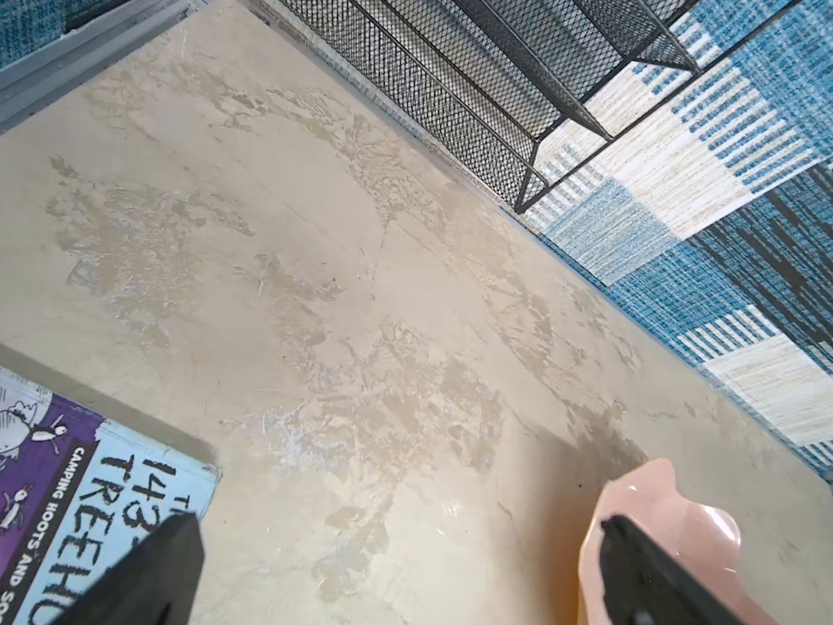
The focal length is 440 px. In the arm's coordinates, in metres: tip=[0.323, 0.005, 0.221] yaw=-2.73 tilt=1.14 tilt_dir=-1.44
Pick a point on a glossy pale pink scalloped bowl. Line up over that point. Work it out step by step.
Glossy pale pink scalloped bowl: at (692, 530)
Spot straight below the gripper: (196, 584)
Gap right in the picture: about 0.415 m
Gap up in the picture: about 0.043 m
Picture right, in the arm's axes = (cos(yaw), sin(yaw)) = (cos(-2.73), sin(-2.73)) = (-0.916, -0.400)
Picture up, in the arm's axes = (-sin(yaw), cos(yaw)) = (0.400, -0.916)
Move = gap right * picture right + gap up * picture up = 0.415 * (-0.916, -0.400) + 0.043 * (0.400, -0.916) = (-0.363, -0.205) m
New position = tip + move = (0.323, 0.005) + (-0.363, -0.205) = (-0.040, -0.200) m
Distance to move = sqrt((-0.363)^2 + (-0.205)^2) = 0.417 m
Lined up before the move (within 0.02 m)? 0.417 >= 0.02, so no
